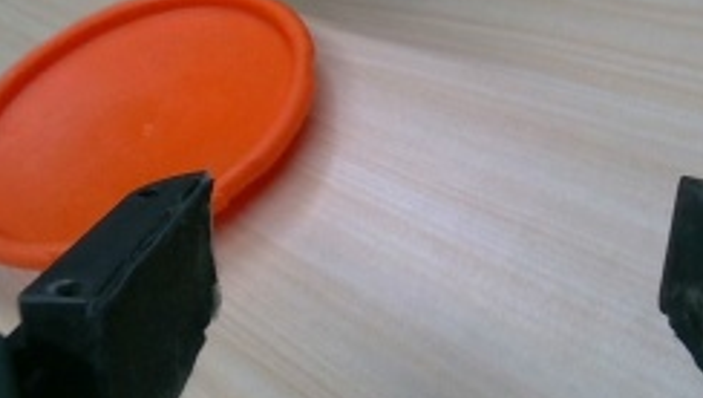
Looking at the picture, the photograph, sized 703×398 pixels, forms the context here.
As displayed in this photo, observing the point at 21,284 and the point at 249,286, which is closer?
the point at 249,286

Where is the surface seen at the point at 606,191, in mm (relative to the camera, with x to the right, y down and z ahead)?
(75, -2, 182)

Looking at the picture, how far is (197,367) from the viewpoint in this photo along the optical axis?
0.188m

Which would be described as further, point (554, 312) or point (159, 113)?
point (159, 113)

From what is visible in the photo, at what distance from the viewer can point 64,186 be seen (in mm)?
246

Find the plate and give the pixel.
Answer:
(125, 111)

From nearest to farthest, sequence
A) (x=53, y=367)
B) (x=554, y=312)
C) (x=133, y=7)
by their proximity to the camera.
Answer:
(x=53, y=367) → (x=554, y=312) → (x=133, y=7)

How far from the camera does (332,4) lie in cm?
28.3

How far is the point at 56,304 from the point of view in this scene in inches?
2.54

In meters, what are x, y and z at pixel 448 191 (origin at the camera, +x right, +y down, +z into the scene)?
(0.031, -0.002, 0.200)

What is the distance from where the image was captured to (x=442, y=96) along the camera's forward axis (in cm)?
22.6

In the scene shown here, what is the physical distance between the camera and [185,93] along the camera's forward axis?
0.263 m

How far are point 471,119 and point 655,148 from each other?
0.197ft

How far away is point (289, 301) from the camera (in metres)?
0.193

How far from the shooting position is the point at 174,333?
3.26 inches

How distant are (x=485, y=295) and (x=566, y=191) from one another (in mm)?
42

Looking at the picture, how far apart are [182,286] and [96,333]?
2.0cm
